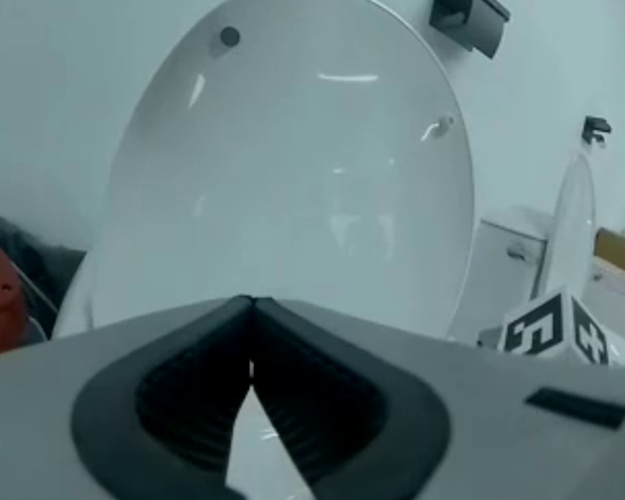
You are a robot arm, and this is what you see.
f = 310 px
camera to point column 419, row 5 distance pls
566 mm
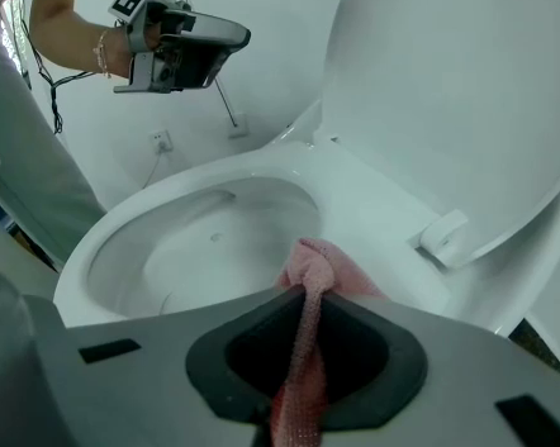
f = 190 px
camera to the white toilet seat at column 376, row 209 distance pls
158 mm
